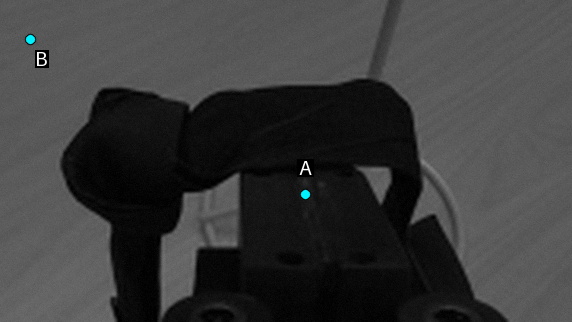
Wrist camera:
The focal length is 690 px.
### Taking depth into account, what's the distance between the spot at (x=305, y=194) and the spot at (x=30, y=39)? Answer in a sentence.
A string stretched from the spot at (x=305, y=194) to the spot at (x=30, y=39) would measure 0.368 metres.

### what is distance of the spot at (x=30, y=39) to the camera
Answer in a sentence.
Relative to the camera, the spot at (x=30, y=39) sits at a depth of 0.428 metres.

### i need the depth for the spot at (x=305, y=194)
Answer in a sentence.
In this image, the depth of the spot at (x=305, y=194) is roughly 0.108 metres.

